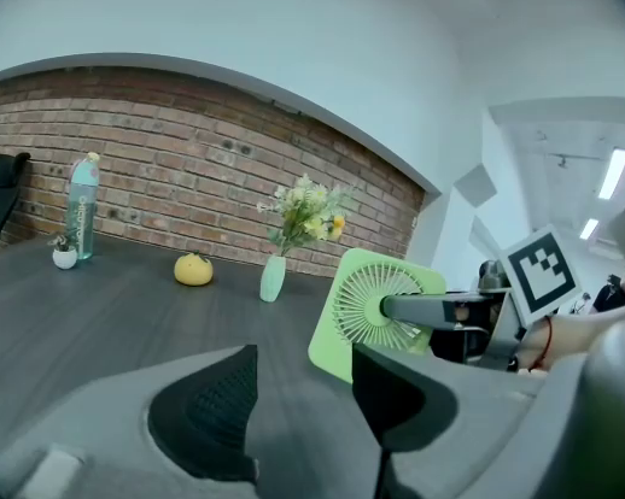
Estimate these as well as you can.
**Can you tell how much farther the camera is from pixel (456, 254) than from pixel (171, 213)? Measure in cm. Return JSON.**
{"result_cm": 47}

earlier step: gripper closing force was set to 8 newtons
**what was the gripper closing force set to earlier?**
8 newtons

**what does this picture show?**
it shows a gripper's view of a dark tabletop with a few small items on it, a brick wall behind, and another gripper at a green fan-like object.

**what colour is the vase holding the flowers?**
it's a light mint green.

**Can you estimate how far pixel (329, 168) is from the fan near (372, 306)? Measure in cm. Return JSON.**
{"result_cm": 74}

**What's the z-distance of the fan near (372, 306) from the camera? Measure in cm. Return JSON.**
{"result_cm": 20}

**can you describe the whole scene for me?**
a gripper's two dark jaws reach over a dark table in front of a brick wall. on the table there's a bottle, a tiny potted plant, a round yellow object and a vase of flowers. on the right, a second gripper with a black and white marker on it is at a green fan-like object, with someone's arm behind it.

